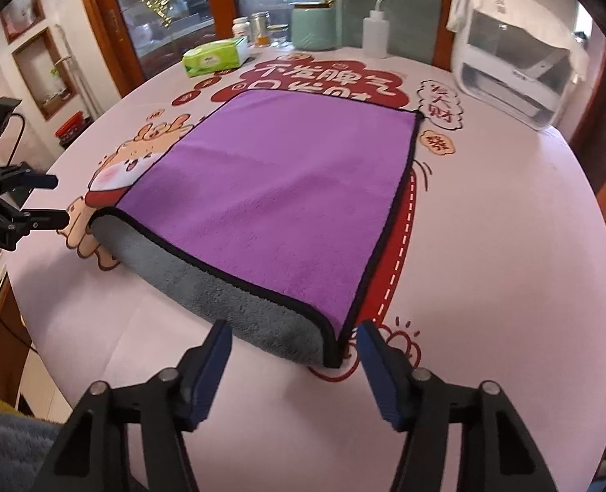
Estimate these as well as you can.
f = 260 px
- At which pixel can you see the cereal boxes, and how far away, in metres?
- I can't spot any cereal boxes.
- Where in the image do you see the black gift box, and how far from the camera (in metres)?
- I don't see any black gift box in this image.
- Is the point at (492,209) or the point at (218,446) the nearer one? Answer in a sentence.
- The point at (218,446) sits closer.
- Find any towel and give the pixel.
- (276,192)
- Does the point at (216,101) or the point at (401,252) sit farther from the camera? Answer in a sentence.
- It's the point at (216,101).
